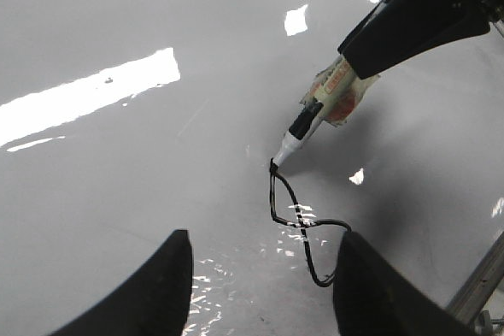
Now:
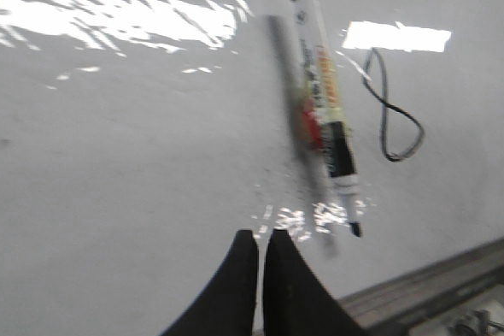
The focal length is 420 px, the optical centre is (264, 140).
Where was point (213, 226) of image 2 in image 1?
out of view
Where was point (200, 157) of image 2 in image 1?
out of view
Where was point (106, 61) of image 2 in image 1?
out of view
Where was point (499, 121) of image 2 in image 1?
[424, 161]
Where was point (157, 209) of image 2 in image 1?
out of view
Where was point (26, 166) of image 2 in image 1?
out of view
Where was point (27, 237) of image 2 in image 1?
out of view
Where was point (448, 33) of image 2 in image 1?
hidden
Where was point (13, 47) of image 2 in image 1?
out of view
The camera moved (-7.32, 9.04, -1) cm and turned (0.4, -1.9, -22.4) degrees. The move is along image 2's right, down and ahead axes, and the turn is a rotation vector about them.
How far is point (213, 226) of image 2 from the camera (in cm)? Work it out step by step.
Match in image 1: out of view, so can't triangulate
Estimated depth ≈ 19.9 cm
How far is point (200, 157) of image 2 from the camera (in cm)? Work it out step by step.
Match in image 1: out of view, so can't triangulate
Estimated depth ≈ 20.2 cm
